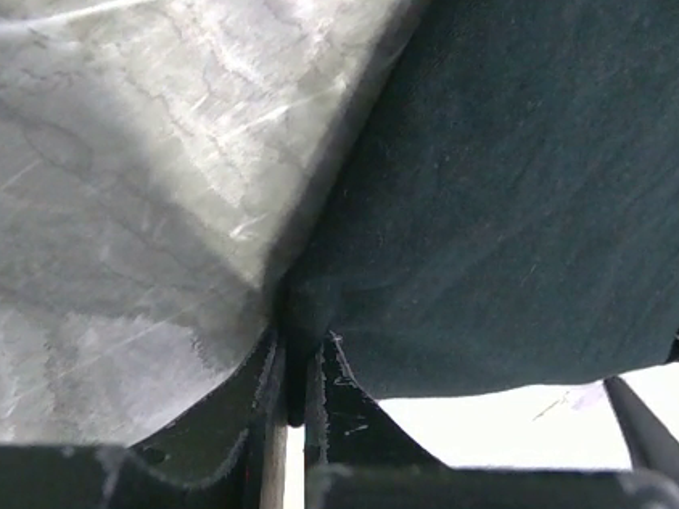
How far is pixel (127, 459) from where the picture was taken (cm)?
Answer: About 3.6 cm.
Need depth of pixel (5, 184) from the camera. Give it in cm.
Answer: About 8.9 cm.
Is the distance from the camera to pixel (520, 371) smaller than the distance from the camera to pixel (557, 443)?
Answer: Yes.
What's the camera depth reading for pixel (523, 192) (cm)?
Answer: About 15.9 cm.
please estimate depth for pixel (345, 274)
Give it in cm.
Answer: About 14.2 cm.
How far is pixel (358, 168) from me, looking through this camera (cm)?
Answer: About 12.6 cm.
Between pixel (358, 168) and pixel (127, 459), how far is it (cm)?
Answer: About 9.6 cm.
